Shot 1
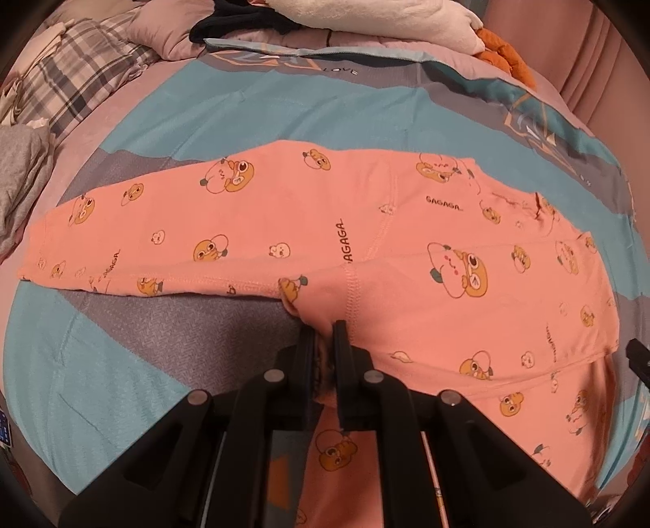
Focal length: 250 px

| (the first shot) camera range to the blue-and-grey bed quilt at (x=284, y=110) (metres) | 0.242 |
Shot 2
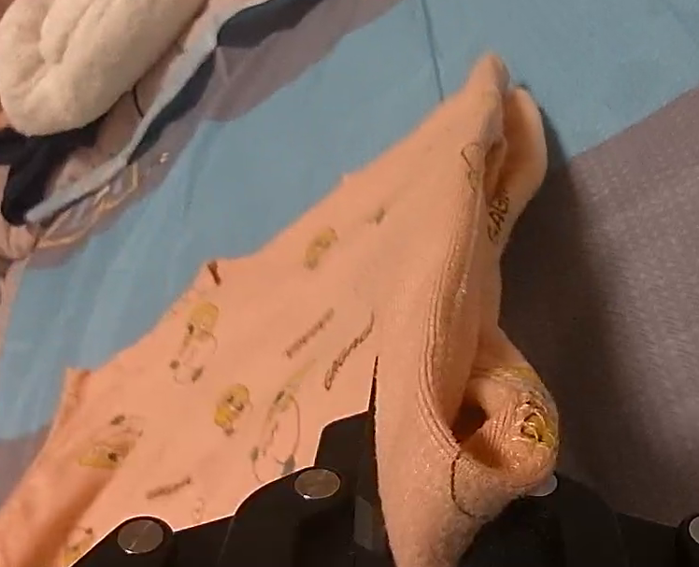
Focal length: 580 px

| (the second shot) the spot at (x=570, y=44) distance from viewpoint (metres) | 0.250 |
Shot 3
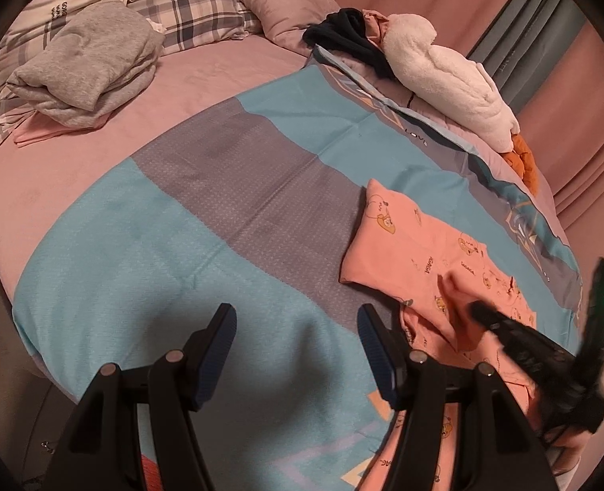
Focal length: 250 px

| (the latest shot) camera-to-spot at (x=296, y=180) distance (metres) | 0.256 |
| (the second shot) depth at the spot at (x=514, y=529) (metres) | 0.075 |
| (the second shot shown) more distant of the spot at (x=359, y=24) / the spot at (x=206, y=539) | spot at (x=359, y=24) |
